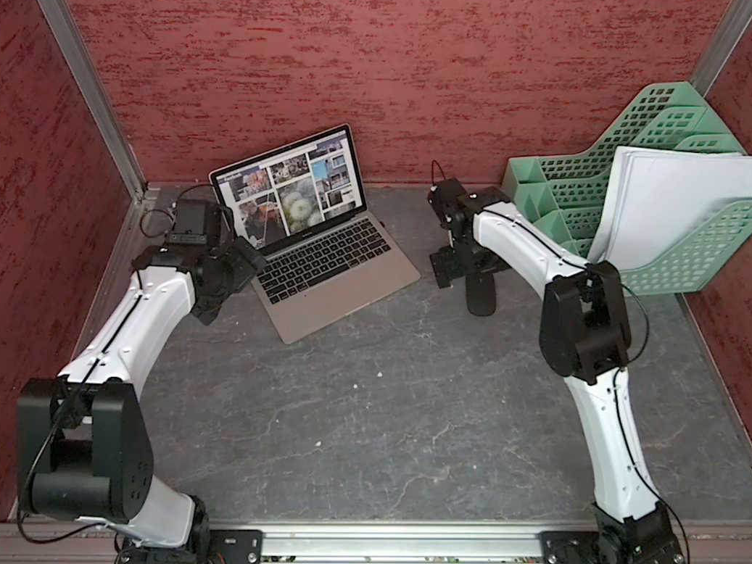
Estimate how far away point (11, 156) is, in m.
0.83
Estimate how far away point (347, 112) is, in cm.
110.8
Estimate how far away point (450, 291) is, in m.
1.06
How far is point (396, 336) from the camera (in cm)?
99.0
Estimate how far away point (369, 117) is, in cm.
111.7
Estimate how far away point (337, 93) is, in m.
1.07
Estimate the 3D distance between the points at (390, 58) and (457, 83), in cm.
14.8
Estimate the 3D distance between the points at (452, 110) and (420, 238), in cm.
28.0
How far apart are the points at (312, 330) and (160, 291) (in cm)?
45.1
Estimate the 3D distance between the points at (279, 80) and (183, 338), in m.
0.53
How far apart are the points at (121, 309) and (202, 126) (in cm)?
67.8
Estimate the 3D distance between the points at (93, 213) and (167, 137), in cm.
22.7
